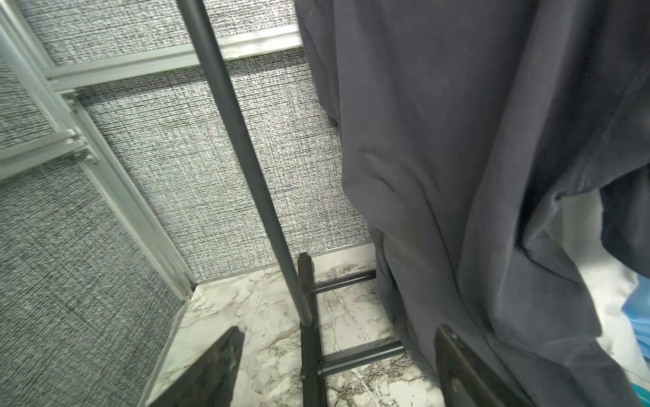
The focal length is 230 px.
From the camera, the surface at (214,299) is more distant than the surface at (251,74) by 8.7 centimeters.
The photo places the surface at (118,134) at a depth of 45.8 centimeters.
The camera sees the surface at (228,276) at a depth of 59.0 centimeters.
